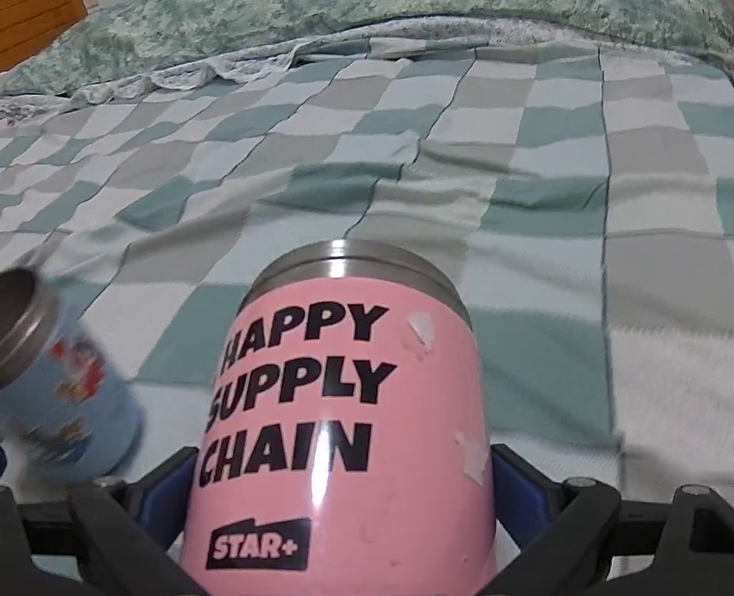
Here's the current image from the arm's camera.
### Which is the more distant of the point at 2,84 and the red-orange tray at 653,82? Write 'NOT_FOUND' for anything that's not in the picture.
NOT_FOUND

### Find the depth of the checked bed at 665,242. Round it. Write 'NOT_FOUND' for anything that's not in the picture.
From the lens, the checked bed at 665,242 is about 0.34m away.

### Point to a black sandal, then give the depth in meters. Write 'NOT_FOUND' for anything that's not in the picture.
NOT_FOUND

